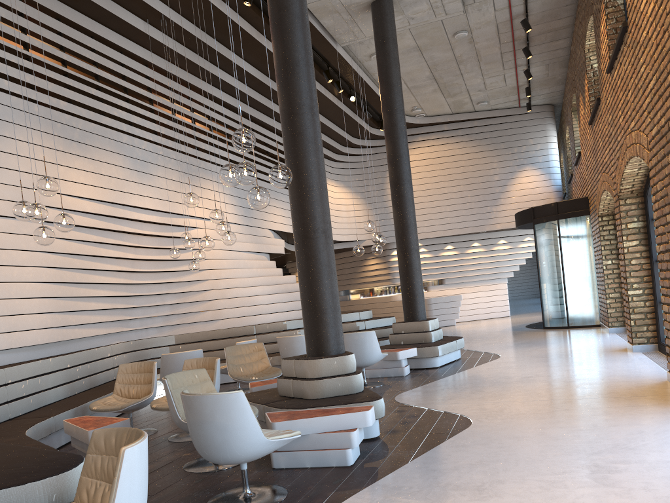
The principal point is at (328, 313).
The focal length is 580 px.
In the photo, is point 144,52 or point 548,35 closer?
point 144,52

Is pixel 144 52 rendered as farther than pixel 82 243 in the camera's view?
Yes

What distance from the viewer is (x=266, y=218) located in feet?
41.0

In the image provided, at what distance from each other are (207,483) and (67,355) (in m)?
3.90

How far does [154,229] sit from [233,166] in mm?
5226

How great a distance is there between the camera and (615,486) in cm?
328

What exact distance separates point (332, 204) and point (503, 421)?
12.4 meters

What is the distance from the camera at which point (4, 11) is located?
6657 millimetres

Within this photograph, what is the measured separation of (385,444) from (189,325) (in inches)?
241

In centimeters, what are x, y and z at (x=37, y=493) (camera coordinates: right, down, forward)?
(-137, 84, 271)

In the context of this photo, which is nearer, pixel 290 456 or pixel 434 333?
pixel 290 456

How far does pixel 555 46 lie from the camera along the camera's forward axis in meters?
12.5

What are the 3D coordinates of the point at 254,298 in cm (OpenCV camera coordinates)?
(-137, -28, 1076)

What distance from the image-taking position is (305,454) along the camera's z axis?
14.2 ft

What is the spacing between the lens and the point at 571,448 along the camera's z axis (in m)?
4.08

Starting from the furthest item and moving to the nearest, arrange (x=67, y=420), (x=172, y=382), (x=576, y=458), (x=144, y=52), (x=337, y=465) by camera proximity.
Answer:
(x=144, y=52) → (x=67, y=420) → (x=172, y=382) → (x=337, y=465) → (x=576, y=458)

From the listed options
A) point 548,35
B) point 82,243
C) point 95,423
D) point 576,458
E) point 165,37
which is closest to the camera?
point 576,458

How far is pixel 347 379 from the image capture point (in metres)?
5.22

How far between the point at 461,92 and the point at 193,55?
7.89 m

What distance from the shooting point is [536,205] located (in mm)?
16885

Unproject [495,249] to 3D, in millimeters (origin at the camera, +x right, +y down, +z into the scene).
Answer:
(5258, -2033, 18128)

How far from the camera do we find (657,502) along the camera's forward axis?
3010mm

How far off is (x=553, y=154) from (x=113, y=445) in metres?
16.9
